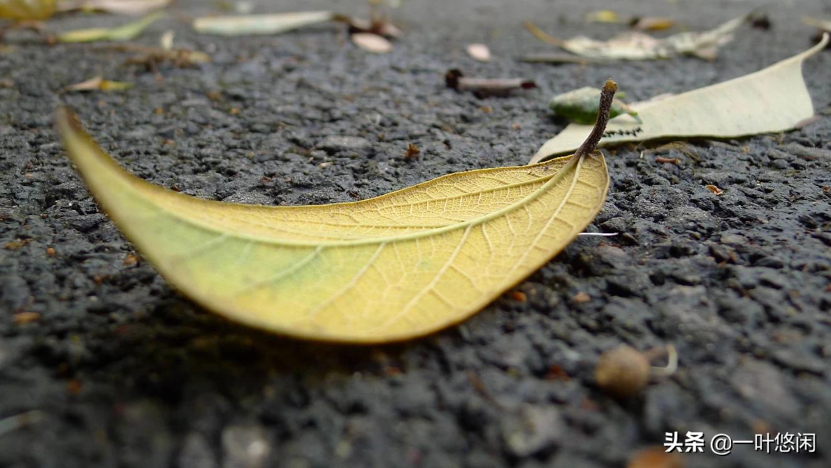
1. If you stretched a string from the leaf fragment near [355, 243] straight to the round brown pebble near [621, 371], how long would it be? Tell me briefly.
Roughly 1.5 inches in a straight line.
2. Give me the depth of the leaf fragment near [355, 243]. Answer in a sentence.
That's 3.7 inches.
